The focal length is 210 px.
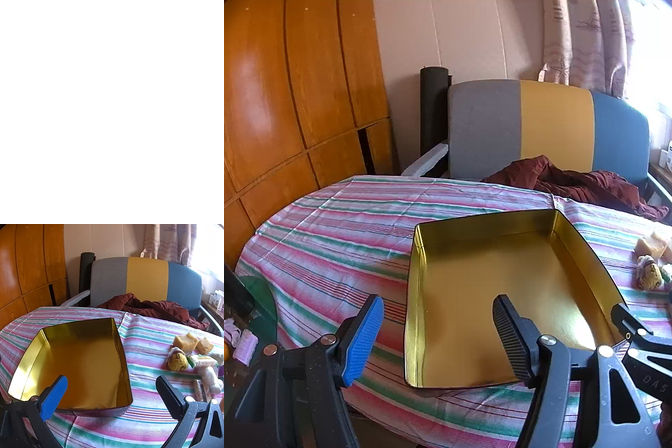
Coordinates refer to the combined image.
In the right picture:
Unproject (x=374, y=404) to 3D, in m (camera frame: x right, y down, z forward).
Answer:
(-0.083, 0.206, 0.167)

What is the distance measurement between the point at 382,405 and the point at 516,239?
0.35 metres

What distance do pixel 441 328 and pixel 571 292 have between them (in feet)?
0.66

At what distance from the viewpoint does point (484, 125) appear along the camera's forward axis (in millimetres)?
963

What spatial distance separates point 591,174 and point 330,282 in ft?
2.59

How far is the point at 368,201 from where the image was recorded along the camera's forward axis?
0.58m

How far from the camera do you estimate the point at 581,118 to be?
2.535 ft

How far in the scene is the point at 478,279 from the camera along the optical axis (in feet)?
1.04

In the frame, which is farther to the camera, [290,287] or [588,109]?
[588,109]

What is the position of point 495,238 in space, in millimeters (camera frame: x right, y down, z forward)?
(89, 27, 391)

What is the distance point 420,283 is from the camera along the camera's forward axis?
1.039 feet

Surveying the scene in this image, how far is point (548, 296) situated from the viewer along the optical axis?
273 millimetres

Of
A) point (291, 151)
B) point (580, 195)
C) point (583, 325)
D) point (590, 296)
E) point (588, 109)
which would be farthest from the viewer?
point (588, 109)

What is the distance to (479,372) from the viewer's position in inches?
7.84

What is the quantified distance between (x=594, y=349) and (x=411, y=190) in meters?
0.56

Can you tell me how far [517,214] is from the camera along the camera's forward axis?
0.37 metres

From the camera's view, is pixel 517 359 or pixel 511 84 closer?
pixel 517 359

